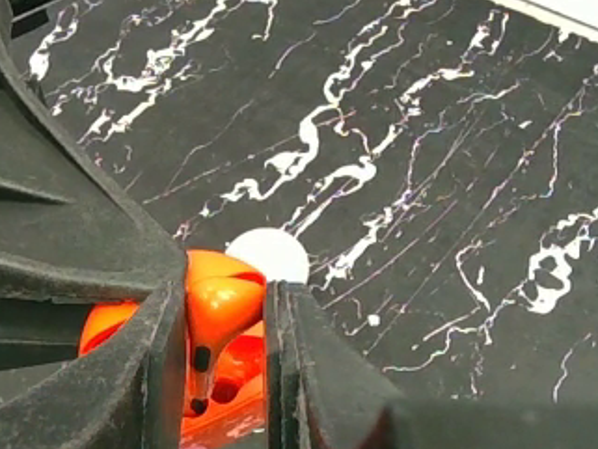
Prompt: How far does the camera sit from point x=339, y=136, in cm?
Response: about 47.5 centimeters

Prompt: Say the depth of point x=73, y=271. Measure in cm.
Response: about 16.3 centimeters

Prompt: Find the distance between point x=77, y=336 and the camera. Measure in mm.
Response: about 186 millimeters

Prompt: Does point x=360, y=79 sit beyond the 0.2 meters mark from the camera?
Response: yes

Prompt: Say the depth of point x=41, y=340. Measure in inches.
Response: about 7.3 inches

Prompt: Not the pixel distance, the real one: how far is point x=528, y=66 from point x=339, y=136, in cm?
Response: about 13.7 centimeters

